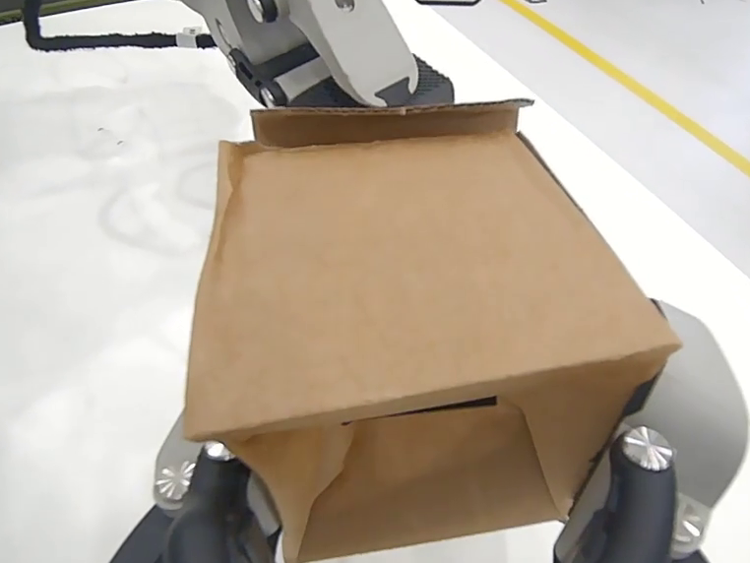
Would you say the carton is wider than 200mm? Yes or no?
=> no
